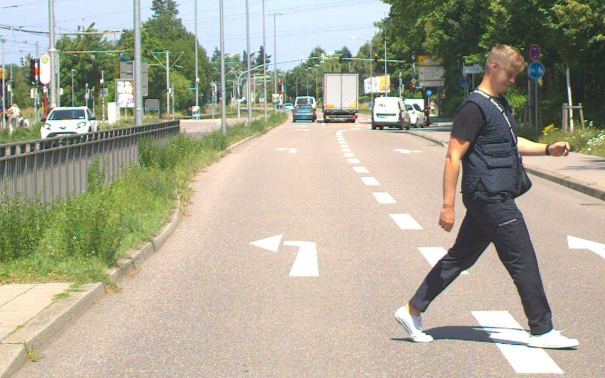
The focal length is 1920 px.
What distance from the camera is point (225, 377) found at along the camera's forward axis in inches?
414

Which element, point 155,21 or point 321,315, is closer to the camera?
point 321,315

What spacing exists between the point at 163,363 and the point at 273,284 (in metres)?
4.68

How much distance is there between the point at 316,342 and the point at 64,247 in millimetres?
6252

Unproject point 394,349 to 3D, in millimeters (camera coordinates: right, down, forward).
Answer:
(553, 960, 11599)

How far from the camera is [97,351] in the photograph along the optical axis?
11488mm

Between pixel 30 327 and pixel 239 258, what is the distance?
653 centimetres

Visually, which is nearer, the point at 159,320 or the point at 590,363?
the point at 590,363

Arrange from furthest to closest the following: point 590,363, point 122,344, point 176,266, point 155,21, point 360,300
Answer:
1. point 155,21
2. point 176,266
3. point 360,300
4. point 122,344
5. point 590,363

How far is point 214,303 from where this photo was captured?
1435cm

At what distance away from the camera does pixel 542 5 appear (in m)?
70.0

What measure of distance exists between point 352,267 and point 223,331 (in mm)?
4855

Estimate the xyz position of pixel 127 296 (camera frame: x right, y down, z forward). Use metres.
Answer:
(-1.34, 0.82, 14.77)

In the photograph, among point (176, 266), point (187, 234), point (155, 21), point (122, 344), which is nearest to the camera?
point (122, 344)

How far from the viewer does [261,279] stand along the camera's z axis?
16183 millimetres

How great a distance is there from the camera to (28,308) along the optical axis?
12.8m

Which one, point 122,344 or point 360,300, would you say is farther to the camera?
point 360,300

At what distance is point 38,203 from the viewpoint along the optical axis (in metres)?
18.9

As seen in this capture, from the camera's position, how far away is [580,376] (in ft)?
34.5

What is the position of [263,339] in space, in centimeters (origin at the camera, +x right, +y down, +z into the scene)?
(-24, 94, 1215)

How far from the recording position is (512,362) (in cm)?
1102

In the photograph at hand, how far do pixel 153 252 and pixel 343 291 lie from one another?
116 inches

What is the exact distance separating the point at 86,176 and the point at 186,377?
1448cm
